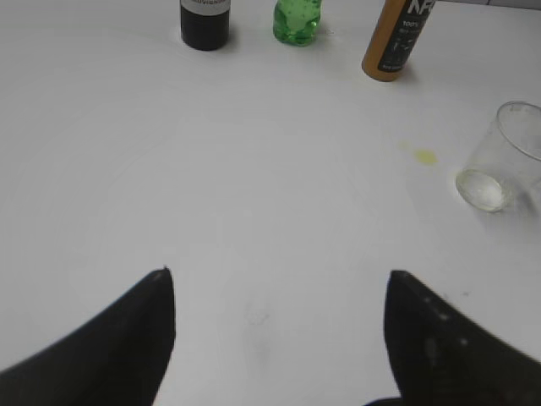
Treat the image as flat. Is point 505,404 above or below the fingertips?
Below.
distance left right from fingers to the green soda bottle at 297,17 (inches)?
Right: 1.0 in.
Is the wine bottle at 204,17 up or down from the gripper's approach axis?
Up.
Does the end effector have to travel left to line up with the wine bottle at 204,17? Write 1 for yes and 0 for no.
1
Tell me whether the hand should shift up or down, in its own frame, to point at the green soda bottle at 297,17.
Up.
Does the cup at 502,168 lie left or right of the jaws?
Right.
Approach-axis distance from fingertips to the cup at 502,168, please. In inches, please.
9.6 in.
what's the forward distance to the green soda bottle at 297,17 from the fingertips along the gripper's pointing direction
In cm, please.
43.5 cm.
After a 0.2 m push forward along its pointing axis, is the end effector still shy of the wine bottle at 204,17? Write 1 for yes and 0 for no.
1
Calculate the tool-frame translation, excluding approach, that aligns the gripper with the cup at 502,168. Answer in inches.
Right: 7.6 in and down: 1.4 in.
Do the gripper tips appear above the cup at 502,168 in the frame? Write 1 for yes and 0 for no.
0.
